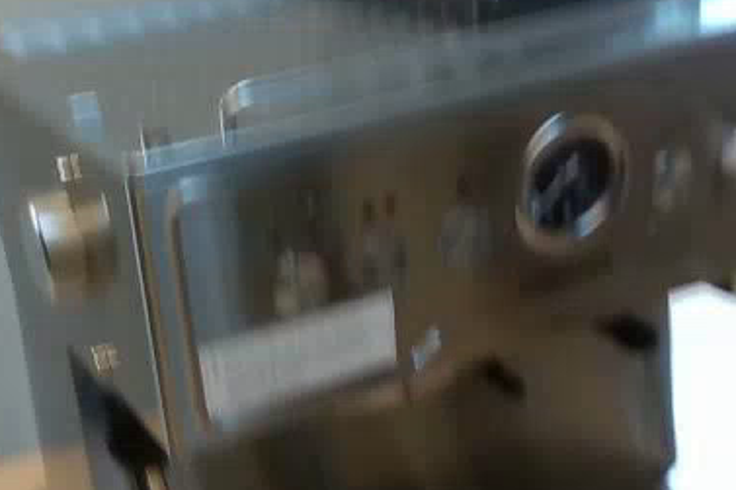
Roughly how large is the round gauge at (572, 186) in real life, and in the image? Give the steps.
True span ≈ 4.6 cm
Opposite edges: (562, 253), (583, 118)
Span in the image = √((583 − 562)² + (253 − 118)²) = 137 px
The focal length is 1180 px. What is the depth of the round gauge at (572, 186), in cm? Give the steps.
Distance = focal length × true span ÷ span in the image = 1180 × 4.6 ÷ 137 = 39.6 cm
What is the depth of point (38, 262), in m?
0.42
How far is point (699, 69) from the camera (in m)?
0.40
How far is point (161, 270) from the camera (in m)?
0.36
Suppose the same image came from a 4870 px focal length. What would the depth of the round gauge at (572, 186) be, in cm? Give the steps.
Distance = focal length × true span ÷ span in the image = 4870 × 4.6 ÷ 137 = 163.5 cm
